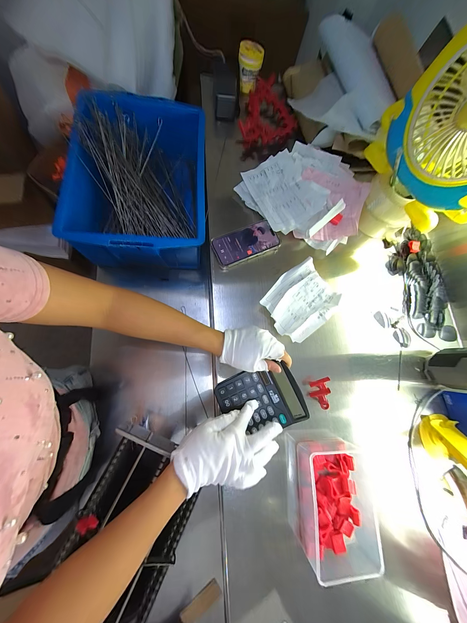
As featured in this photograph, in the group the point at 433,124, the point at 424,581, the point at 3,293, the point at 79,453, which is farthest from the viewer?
the point at 424,581

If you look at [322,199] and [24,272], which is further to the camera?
[322,199]

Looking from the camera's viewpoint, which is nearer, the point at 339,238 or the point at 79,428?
the point at 79,428

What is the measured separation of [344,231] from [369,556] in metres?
0.629

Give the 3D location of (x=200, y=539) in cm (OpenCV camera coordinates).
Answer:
(-9.1, 62.7, 56.8)

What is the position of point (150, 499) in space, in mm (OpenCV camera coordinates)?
(-115, 259, 285)

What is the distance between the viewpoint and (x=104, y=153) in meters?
0.475

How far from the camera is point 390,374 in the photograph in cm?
55.1

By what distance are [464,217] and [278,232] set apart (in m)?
0.349

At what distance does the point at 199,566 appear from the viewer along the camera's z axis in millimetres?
525

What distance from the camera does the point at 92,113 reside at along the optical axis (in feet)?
1.510

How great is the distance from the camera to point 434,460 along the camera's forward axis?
0.449 m

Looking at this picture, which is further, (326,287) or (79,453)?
(326,287)

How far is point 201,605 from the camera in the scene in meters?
0.424

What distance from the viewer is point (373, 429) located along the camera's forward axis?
719 mm

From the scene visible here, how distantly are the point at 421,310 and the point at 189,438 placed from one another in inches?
23.92

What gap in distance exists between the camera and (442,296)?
53.2 centimetres

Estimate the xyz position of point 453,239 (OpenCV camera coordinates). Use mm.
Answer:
(653, -213, 613)

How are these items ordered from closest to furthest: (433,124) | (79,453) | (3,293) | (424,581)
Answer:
(3,293) → (79,453) → (433,124) → (424,581)

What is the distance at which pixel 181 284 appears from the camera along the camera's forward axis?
0.589 meters

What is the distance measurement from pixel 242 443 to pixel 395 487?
24.45 inches

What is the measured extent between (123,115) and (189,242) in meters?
0.343

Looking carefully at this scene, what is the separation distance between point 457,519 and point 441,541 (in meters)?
0.054
